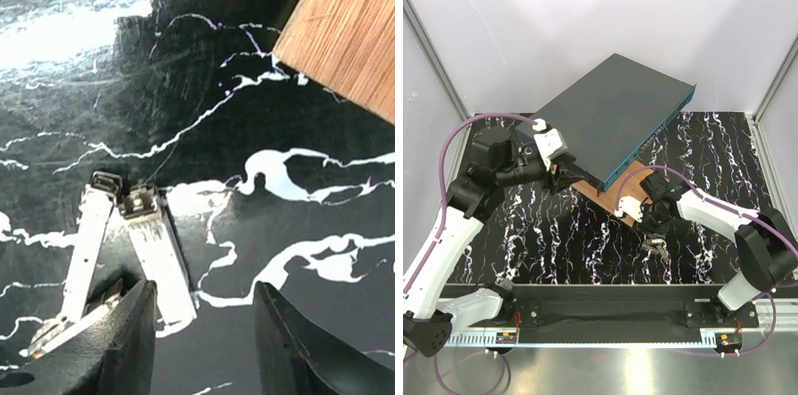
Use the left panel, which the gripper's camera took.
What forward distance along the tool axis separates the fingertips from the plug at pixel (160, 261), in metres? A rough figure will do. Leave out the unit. 0.02
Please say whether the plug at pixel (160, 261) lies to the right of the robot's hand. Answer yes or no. No.
